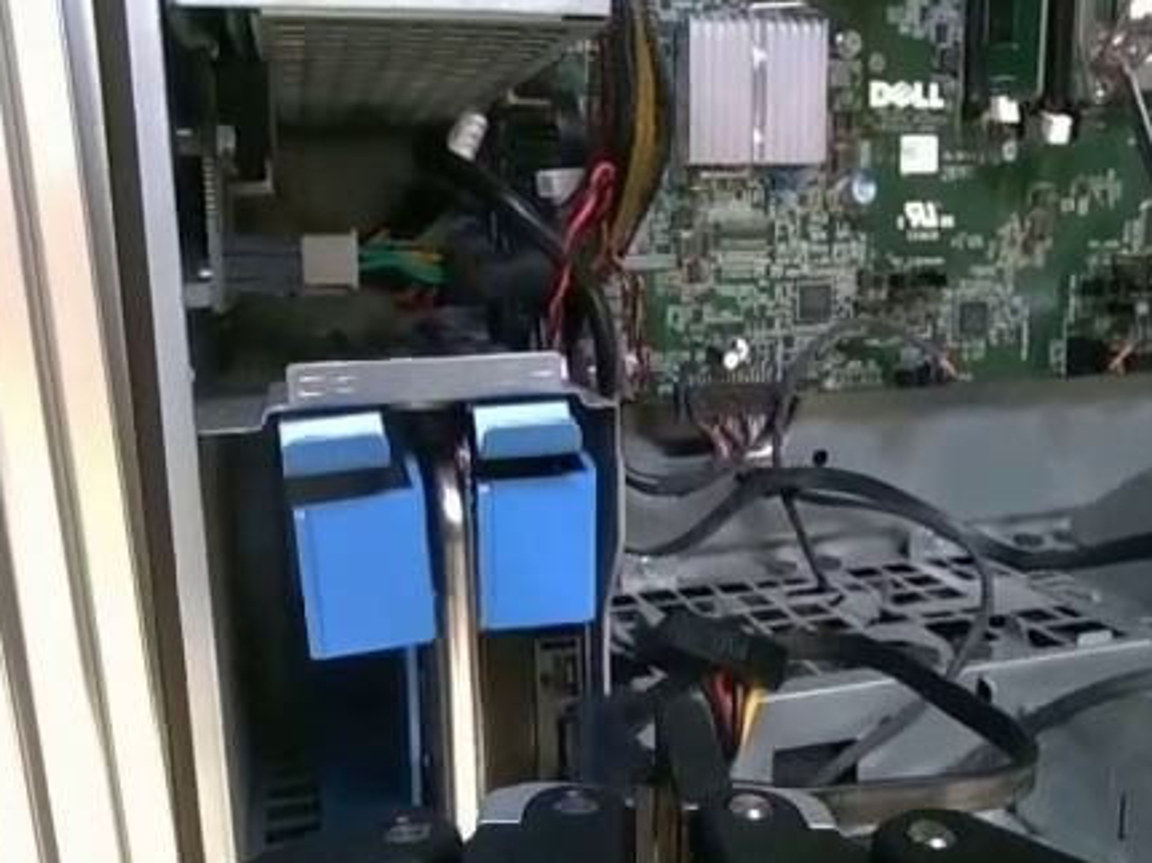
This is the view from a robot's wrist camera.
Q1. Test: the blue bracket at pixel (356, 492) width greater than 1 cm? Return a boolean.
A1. true

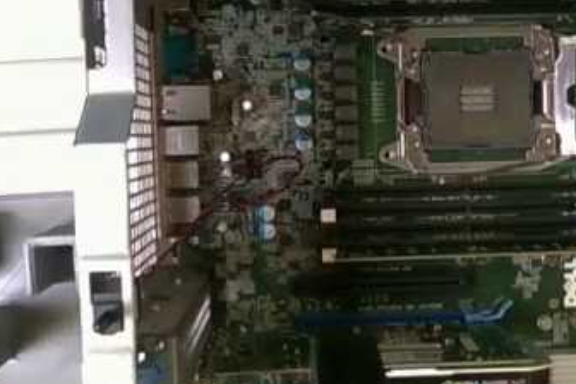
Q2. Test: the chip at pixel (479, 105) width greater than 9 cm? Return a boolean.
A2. false

